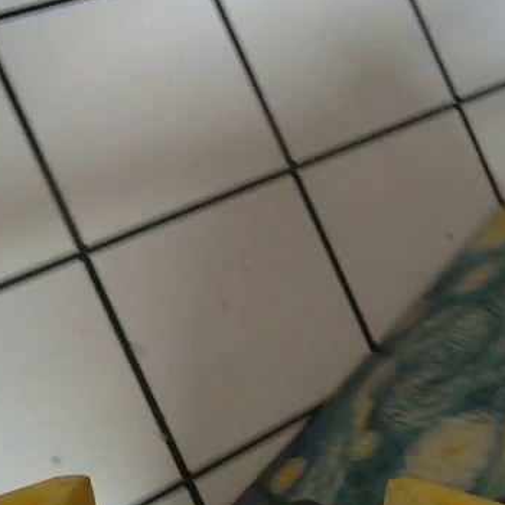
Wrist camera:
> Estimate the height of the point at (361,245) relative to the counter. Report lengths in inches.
It's 0.0 inches up.
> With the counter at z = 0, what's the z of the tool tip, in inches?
I'd estimate 5.5 inches.
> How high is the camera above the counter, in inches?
It's 9.1 inches up.
